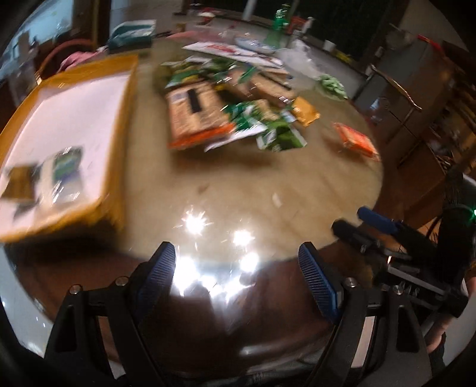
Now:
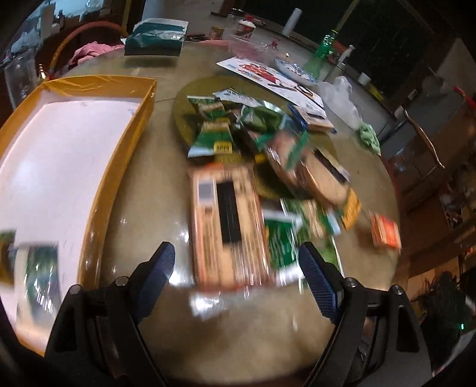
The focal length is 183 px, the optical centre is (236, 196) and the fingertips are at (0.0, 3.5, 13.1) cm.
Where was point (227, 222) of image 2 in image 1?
[192, 105]
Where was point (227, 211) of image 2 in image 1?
[192, 100]
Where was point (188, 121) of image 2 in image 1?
[164, 79]
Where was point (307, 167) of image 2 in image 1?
[254, 80]
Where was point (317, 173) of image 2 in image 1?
[263, 83]
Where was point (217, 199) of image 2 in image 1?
[185, 97]
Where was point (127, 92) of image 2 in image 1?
[116, 69]
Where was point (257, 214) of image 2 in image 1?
[214, 98]
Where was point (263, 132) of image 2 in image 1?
[220, 71]
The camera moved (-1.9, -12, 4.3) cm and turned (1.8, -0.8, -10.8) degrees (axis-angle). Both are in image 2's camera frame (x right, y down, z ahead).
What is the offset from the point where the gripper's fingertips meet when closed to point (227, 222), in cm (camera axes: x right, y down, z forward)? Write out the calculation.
Match in image 1: (192, 105)
Lens distortion: too large to triangulate
Depth by eye ~ 13.7 cm
Right of the camera = (x - centre x) * depth / focal length = (227 - 236) * 13.7 / 183 = -0.7 cm
Down from the camera = (y - centre y) * depth / focal length = (222 - 196) * 13.7 / 183 = 1.9 cm
From the fingertips = (right, down, depth) - fingertips = (-0.7, 1.9, 13.7) - (0.0, 3.5, 13.1) = (-0.7, -1.6, 0.6) cm
Between the fingers? maybe
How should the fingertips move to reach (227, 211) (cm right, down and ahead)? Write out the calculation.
Match in image 1: (192, 100)
Lens distortion: too large to triangulate
Depth by eye ~ 14.2 cm
Right of the camera = (x - centre x) * depth / focal length = (227 - 236) * 14.2 / 183 = -0.7 cm
Down from the camera = (y - centre y) * depth / focal length = (211 - 196) * 14.2 / 183 = 1.2 cm
From the fingertips = (right, down, depth) - fingertips = (-0.7, 1.2, 14.2) - (0.0, 3.5, 13.1) = (-0.7, -2.3, 1.1) cm
Between the fingers? no
